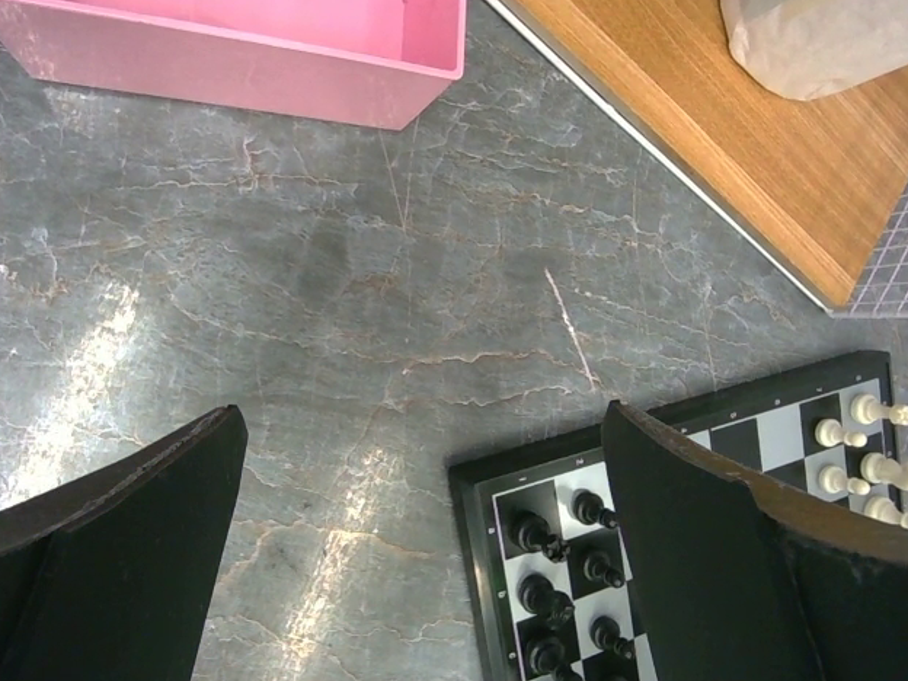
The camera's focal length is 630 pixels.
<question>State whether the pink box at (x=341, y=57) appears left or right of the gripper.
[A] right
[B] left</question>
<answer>[B]</answer>
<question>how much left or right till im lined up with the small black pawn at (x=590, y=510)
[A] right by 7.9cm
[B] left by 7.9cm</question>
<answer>[A]</answer>
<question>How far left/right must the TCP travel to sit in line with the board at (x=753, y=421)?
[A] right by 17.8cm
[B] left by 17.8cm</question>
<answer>[A]</answer>
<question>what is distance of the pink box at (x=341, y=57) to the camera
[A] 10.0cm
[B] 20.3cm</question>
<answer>[B]</answer>
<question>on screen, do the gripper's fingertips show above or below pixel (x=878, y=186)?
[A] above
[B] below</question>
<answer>[B]</answer>
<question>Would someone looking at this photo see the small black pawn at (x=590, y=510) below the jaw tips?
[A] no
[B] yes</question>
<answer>[B]</answer>
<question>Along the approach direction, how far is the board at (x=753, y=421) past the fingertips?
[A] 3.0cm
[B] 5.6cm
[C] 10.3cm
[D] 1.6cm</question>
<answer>[C]</answer>
